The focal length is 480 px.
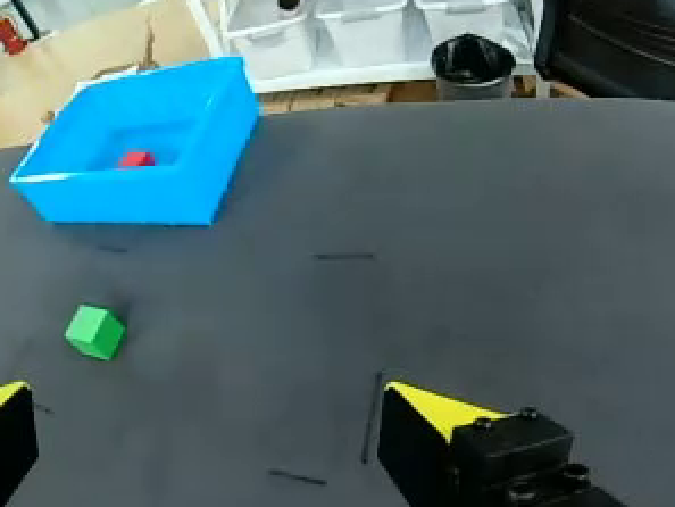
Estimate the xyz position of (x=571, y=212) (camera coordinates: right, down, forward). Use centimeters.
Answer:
(17.7, -2.7, 32.9)

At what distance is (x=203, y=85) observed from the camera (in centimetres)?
46.8

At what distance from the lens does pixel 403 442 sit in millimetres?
102

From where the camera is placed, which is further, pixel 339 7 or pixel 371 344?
pixel 339 7

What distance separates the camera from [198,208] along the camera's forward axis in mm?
385

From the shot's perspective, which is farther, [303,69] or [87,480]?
[303,69]

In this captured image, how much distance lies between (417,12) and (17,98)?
2523 millimetres

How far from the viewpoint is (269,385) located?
11.82 inches

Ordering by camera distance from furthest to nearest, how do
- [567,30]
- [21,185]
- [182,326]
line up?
[567,30] → [21,185] → [182,326]

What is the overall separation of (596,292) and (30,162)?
528 millimetres

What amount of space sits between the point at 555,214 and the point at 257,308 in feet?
0.755

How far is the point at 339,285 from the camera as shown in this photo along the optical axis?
33.8 centimetres

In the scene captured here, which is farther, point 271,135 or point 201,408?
point 271,135

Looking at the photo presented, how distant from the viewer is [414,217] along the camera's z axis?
14.24 inches

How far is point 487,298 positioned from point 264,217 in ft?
0.634

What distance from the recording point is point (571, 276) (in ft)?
0.982

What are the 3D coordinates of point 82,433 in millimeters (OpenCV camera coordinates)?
(-177, 135, 297)

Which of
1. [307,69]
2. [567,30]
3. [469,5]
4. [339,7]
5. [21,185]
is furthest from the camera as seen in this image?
[307,69]

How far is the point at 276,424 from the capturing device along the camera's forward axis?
282 mm

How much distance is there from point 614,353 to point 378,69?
4.668ft

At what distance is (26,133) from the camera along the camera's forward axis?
6.851ft

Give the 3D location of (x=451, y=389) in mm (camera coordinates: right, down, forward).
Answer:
(70, 80, 274)

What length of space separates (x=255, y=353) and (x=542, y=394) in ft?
0.616
